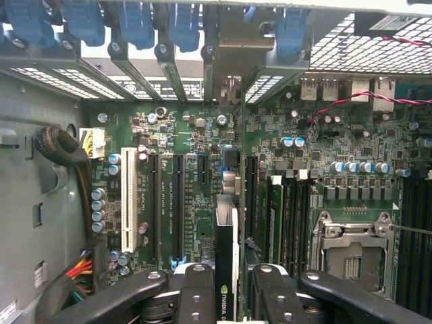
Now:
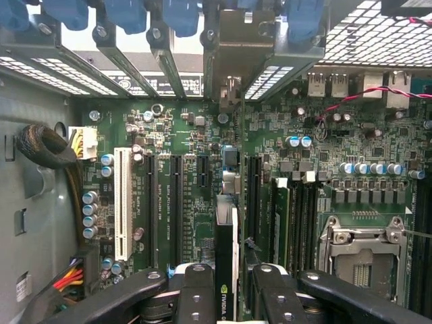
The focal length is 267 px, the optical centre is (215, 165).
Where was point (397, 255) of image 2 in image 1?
[385, 248]
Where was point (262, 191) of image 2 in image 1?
[259, 188]
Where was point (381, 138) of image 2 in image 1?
[369, 139]
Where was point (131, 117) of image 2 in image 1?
[136, 119]
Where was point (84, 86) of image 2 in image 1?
[95, 91]
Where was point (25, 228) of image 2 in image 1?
[41, 221]
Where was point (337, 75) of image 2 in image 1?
[327, 80]
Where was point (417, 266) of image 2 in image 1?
[403, 258]
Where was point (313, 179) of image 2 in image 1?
[306, 177]
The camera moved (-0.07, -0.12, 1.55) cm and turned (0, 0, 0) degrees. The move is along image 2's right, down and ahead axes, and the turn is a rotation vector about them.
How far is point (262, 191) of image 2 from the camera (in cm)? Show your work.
In image 1: (259, 188)
Lens distortion: small
Corrected for the turn = (259, 188) rotated by (0, 0, 0) degrees = (259, 188)
Disparity in x = 259 - 262 = -3 px, too small to triangulate
Depth ≈ 21.5 cm
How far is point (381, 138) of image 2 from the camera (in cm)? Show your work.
In image 1: (369, 139)
Lens distortion: small
Corrected for the turn = (369, 139) rotated by (0, 0, 0) degrees = (369, 139)
Disparity in x = 369 - 381 = -12 px
Pixels from centre = 369 - 215 = 154 px
Depth = (focal length · move right - pixels from centre · move ahead) / disparity = (267 · (-0.07) - 154 · 1.55) / (-12) = (-18.69 - 238.7) / (-12) = -257.39 / (-12) = 21.4 cm
